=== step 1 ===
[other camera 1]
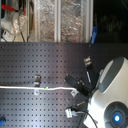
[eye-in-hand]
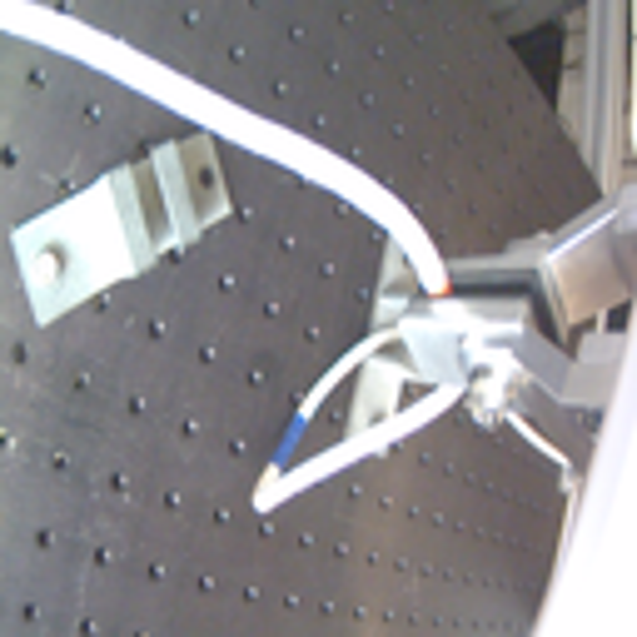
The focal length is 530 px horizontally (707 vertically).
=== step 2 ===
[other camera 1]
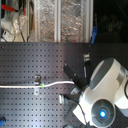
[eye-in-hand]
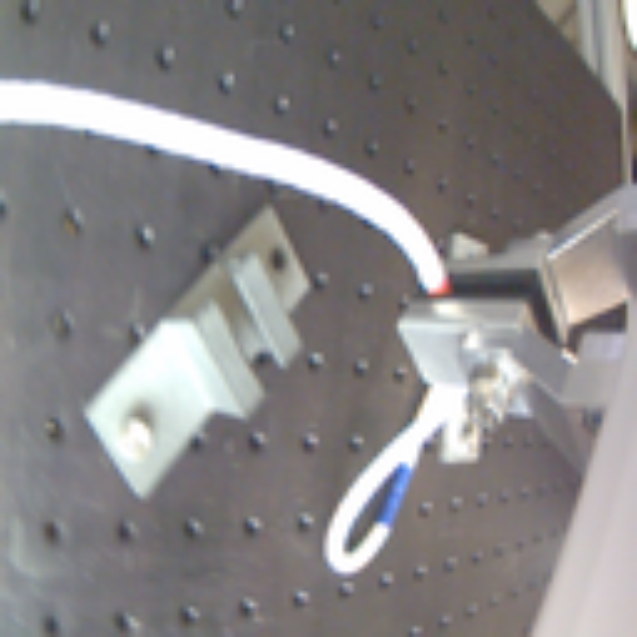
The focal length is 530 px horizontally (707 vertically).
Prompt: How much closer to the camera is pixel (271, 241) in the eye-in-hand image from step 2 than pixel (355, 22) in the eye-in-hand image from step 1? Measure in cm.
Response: 7.1 cm.

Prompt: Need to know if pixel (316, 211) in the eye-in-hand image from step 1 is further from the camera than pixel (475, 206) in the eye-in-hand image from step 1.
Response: No.

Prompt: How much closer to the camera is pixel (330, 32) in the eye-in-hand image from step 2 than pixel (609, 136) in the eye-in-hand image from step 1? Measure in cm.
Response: 27.8 cm.

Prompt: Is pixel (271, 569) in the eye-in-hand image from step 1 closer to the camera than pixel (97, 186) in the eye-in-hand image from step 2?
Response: No.

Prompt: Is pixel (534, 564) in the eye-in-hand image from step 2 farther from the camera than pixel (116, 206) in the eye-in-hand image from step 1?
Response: Yes.

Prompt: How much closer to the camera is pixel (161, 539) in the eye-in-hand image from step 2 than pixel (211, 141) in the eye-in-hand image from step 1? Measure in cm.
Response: 5.0 cm.

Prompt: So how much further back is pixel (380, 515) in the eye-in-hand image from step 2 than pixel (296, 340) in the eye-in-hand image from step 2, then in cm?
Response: About 5.8 cm.

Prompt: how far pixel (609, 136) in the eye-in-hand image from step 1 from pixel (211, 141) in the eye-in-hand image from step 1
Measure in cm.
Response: About 46.2 cm.

